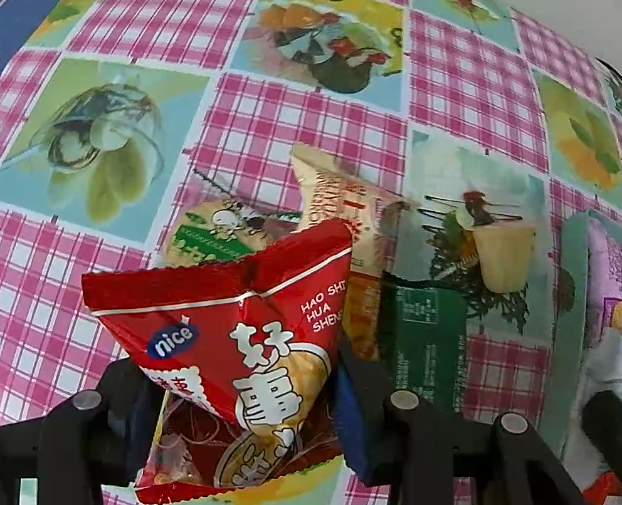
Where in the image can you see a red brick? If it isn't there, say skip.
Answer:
skip
What distance separates the surface at [206, 417] from the surface at [532, 151]?
Answer:
Looks like 0.273 meters.
How much distance separates the camera from the surface at [459, 331]?
Answer:
It's roughly 0.171 meters from the lens.
Depth to the red peanut packet at [243, 351], please. If it isn't there, say skip.
Answer:
Estimated at 0.084 meters.
Depth of the checked worktop at [143, 0] from the viewer? If it isn't there, say skip.
Answer:
Looks like 0.226 meters.
